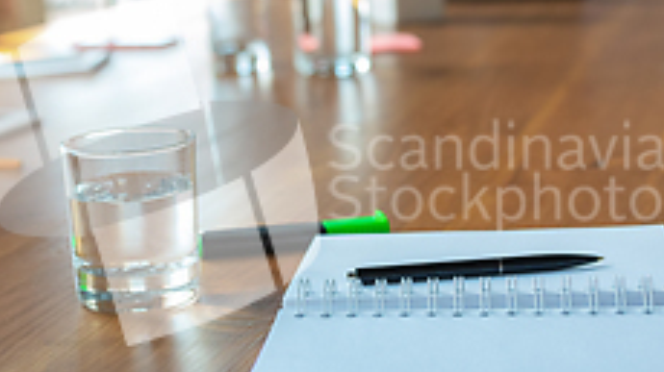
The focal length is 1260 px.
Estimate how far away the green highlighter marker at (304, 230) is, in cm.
83.9
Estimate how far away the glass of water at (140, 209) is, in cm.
73.2
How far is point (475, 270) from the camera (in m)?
0.724
